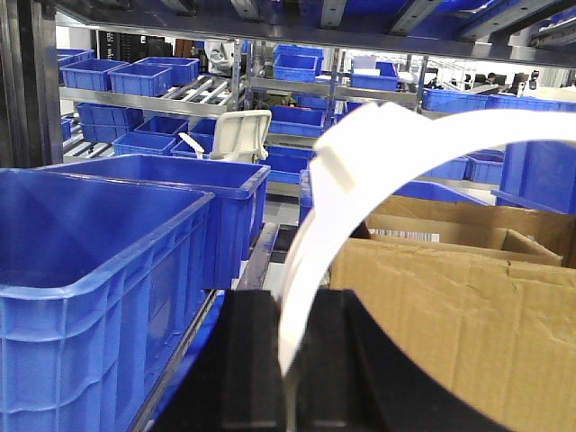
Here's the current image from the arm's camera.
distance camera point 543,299 The depth is 0.257 m.
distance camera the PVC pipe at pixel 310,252 The depth is 0.093 m.
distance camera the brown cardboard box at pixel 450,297 The depth is 0.266 m.
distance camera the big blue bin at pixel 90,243 The depth is 0.674 m.
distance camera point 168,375 The depth is 0.474 m.
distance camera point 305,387 The depth is 0.081 m.
